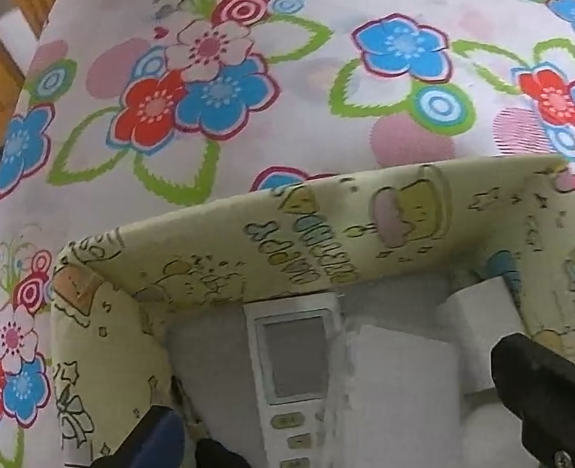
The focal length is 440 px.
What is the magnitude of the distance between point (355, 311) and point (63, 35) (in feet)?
1.207

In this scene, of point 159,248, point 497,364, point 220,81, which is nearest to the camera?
point 497,364

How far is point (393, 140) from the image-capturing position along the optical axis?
0.264 meters

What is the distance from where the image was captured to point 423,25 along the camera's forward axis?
1.029 feet

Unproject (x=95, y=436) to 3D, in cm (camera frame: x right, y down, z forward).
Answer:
(-6.6, 6.3, 12.3)

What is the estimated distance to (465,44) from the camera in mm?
303

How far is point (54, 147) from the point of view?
289 mm

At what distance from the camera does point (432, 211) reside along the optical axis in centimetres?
15.7

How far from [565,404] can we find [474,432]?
0.397 feet

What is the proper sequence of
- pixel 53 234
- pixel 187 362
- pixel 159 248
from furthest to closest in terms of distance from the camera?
1. pixel 53 234
2. pixel 187 362
3. pixel 159 248

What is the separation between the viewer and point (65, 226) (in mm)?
259

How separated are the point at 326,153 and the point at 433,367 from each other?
149mm

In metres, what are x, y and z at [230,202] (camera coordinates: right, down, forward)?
(-0.019, -0.010, 0.141)

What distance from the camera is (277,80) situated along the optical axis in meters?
0.293

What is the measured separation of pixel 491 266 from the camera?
0.197 m

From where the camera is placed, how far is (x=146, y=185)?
0.864 feet

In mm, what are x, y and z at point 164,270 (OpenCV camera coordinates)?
(-47, 13, 162)

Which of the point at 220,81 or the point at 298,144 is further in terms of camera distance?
the point at 220,81

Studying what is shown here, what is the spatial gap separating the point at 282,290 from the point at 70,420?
107 millimetres

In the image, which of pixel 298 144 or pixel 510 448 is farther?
pixel 298 144

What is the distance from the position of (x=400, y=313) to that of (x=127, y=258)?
5.24 inches

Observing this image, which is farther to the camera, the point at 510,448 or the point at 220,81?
the point at 220,81

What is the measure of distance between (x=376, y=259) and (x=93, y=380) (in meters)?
0.122
